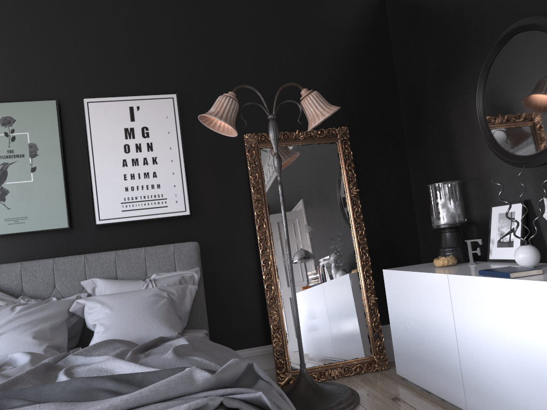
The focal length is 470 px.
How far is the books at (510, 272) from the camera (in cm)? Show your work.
Opposite edges: (478, 272), (542, 272)
Real span ≈ 34.7 cm
Span in the image = 542 - 478 = 64 px
Depth = focal length × real span / span in the image = 470 × 34.7 / 64 = 254.8 cm
